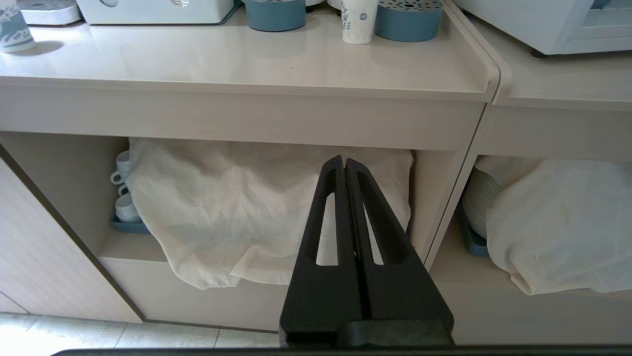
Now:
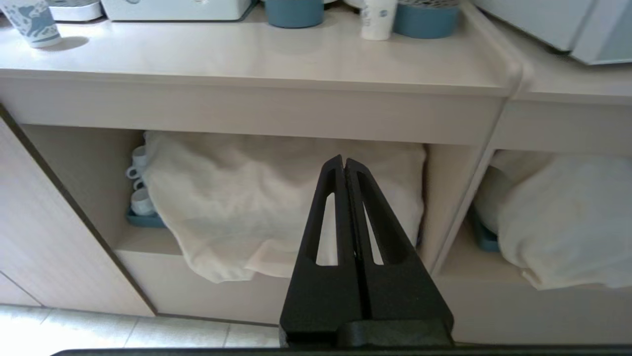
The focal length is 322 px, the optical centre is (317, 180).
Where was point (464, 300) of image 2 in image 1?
[453, 305]
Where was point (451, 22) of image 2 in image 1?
[434, 25]
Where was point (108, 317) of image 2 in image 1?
[95, 324]
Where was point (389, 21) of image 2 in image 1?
[370, 24]
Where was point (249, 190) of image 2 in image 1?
[233, 195]
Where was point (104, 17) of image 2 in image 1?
[82, 20]
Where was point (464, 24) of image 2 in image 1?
[448, 27]
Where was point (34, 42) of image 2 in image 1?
[6, 47]
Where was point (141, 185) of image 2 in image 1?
[125, 190]
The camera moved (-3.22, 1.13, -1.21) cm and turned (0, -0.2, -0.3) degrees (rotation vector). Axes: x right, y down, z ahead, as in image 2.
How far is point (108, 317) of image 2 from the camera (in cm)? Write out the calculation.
Match in image 1: (95, 324)
Lens distortion: small
With the camera's turn undone = (95, 324) rotated by (0, 0.2, 0.3) degrees = (96, 322)
Parallax in x = 96 - 108 = -12 px
Pixels from centre = 96 - 317 = -221 px
Depth = (focal length * move right - pixels from centre * move ahead) / parallax = (322 * (-3.22) - (-221) * (-1.21)) / (-12) = (-1036.84 - 267.41) / (-12) = -1304.25 / (-12) = 108.7 cm
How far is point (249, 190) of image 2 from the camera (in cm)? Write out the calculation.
Match in image 1: (233, 195)
Lens distortion: small
With the camera's turn undone = (233, 195) rotated by (0, 0.2, 0.3) degrees = (234, 195)
Parallax in x = 234 - 249 = -15 px
Pixels from centre = 234 - 317 = -83 px
Depth = (focal length * move right - pixels from centre * move ahead) / parallax = (322 * (-3.22) - (-83) * (-1.21)) / (-15) = (-1036.84 - 100.43) / (-15) = -1137.27 / (-15) = 75.8 cm
